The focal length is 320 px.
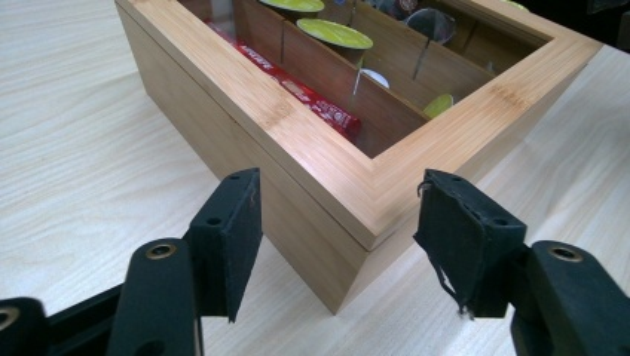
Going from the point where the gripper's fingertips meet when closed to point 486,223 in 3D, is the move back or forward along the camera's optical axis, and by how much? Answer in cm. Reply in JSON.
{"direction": "back", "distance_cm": 4.3}

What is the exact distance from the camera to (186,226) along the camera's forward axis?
0.637 ft

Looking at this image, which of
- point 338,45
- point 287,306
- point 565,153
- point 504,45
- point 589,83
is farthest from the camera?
point 589,83

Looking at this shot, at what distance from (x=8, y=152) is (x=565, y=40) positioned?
378 mm

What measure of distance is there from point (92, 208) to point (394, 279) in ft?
0.611

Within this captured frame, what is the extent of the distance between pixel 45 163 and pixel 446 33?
302 mm

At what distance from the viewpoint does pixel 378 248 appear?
0.120 metres

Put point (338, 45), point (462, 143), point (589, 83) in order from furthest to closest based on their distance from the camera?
1. point (589, 83)
2. point (338, 45)
3. point (462, 143)

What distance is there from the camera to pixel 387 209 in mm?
112

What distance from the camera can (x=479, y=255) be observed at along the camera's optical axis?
0.072 m

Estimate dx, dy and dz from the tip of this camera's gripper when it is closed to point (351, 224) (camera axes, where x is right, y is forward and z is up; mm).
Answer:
(3, 0, -9)

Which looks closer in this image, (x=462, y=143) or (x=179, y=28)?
(x=462, y=143)

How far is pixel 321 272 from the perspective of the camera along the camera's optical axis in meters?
0.155

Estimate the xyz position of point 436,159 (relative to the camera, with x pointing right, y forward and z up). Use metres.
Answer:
(0.048, 0.129, 0.008)

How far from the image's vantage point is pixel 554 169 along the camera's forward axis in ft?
0.845

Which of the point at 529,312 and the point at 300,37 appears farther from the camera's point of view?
the point at 300,37

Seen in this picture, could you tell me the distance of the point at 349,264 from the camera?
128 mm

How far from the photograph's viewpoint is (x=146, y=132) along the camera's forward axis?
23.9 cm

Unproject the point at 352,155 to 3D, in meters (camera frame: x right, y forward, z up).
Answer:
(0.015, 0.126, 0.009)

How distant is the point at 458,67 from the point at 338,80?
3.15 inches

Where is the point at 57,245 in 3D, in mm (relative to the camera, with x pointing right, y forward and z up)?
(-144, 179, -38)

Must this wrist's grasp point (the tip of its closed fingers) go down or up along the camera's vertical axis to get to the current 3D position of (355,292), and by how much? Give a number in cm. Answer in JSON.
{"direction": "down", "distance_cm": 5.1}

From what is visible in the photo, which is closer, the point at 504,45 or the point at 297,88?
the point at 297,88

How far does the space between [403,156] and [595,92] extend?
0.345 meters

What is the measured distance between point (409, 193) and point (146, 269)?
0.084 meters

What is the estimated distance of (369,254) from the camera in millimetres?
115

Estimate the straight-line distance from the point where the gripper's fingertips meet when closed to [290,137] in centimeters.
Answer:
3.4
